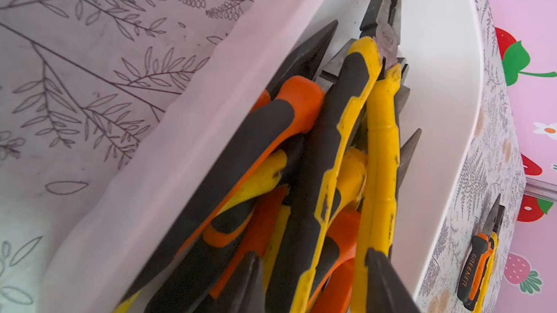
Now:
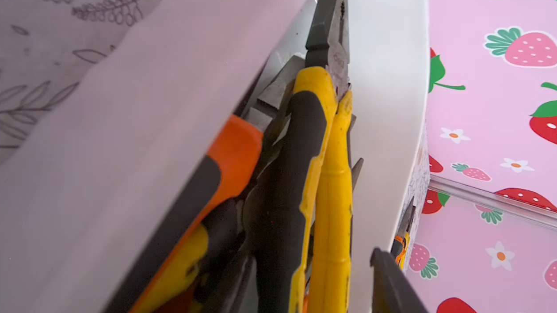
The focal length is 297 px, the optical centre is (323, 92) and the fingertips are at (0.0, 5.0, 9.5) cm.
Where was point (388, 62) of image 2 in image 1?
[441, 46]
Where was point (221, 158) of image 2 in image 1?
[294, 103]
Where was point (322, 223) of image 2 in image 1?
[371, 171]
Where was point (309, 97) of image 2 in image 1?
[355, 56]
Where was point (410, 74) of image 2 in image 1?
[463, 53]
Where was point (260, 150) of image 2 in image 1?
[322, 102]
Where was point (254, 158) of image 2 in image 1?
[318, 107]
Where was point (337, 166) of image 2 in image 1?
[384, 121]
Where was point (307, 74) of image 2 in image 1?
[356, 43]
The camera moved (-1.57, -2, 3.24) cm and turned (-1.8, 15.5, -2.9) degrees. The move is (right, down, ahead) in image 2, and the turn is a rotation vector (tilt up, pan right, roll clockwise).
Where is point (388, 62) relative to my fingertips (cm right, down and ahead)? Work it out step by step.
Same point in image 1: (441, 46)
Lens distortion: small
With the camera's turn undone = (441, 46) rotated by (1.8, -15.5, 2.9) degrees = (358, 43)
Parallax in x = 358 − 388 = -30 px
Pixels from centre = 358 − 323 = 35 px
Depth = (focal length × move right − pixels from centre × move ahead) ÷ parallax = (297 × (-1.57) − 35 × 3.24) ÷ (-30) = (-466.29 − 113.4) ÷ (-30) = -579.69 ÷ (-30) = 19.3 cm
Right of the camera ≈ 4.3 cm
Down from the camera ≈ -1.8 cm
From the fingertips = (right, down, depth) − fingertips = (4.3, -1.8, 19.3) − (0.0, 5.0, 9.5) = (4.3, -6.8, 9.8) cm
Is that point where the fingertips would close? no
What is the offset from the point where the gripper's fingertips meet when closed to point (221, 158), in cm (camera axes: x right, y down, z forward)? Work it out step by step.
Same point in image 1: (294, 103)
Lens distortion: small
With the camera's turn undone = (294, 103) rotated by (1.8, -15.5, 2.9) degrees = (208, 90)
Parallax in y = 90 − 158 = -68 px
Pixels from centre = 90 − 92 = -2 px
Depth = (focal length × move down − pixels from centre × move ahead) ÷ parallax = (297 × (-2) − (-2) × 3.24) ÷ (-68) = (-594 − (-6.48)) ÷ (-68) = -587.52 ÷ (-68) = 8.6 cm
Right of the camera = (x − centre x) × depth ÷ focal length = (221 − 323) × 8.6 ÷ 297 = -3.0 cm
Down from the camera = (y − centre y) × depth ÷ focal length = (158 − 92) × 8.6 ÷ 297 = 1.9 cm
From the fingertips = (right, down, depth) − fingertips = (-3.0, 1.9, 8.6) − (0.0, 5.0, 9.5) = (-3.0, -3.1, -0.9) cm
Is that point where the fingertips would close? no
